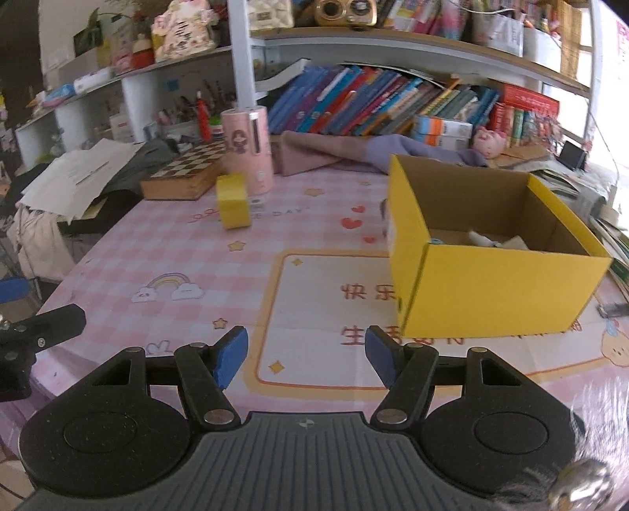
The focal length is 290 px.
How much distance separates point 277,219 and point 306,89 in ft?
1.373

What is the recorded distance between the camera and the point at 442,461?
0.128 feet

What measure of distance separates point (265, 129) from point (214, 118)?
36.7 cm

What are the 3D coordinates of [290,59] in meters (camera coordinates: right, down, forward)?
(-0.044, -0.637, 0.764)

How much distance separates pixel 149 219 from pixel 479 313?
551 mm

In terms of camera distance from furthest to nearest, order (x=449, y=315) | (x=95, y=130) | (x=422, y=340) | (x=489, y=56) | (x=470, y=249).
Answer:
(x=95, y=130)
(x=489, y=56)
(x=422, y=340)
(x=449, y=315)
(x=470, y=249)

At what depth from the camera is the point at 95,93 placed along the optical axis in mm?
854

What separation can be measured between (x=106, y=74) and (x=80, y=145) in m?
0.354

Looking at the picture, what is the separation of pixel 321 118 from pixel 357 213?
0.370 meters

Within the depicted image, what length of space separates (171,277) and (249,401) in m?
0.214

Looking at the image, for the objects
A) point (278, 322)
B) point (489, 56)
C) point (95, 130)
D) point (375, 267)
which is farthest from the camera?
point (95, 130)

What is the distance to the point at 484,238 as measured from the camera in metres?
0.361

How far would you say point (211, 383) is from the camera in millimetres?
68

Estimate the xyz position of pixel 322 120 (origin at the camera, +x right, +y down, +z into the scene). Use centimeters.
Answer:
(4.5, -36.8, 70.1)

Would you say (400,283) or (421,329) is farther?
(400,283)

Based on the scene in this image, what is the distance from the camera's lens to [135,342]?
0.285 meters

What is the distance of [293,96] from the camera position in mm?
675

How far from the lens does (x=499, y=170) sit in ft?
1.141

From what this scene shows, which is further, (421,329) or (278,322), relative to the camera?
(278,322)

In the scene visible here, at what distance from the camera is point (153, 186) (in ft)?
1.790

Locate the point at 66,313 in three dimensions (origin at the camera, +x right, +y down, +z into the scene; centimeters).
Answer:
(-13.2, 2.9, 12.2)

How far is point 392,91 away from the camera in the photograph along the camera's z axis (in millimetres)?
623

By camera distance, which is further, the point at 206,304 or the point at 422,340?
the point at 206,304
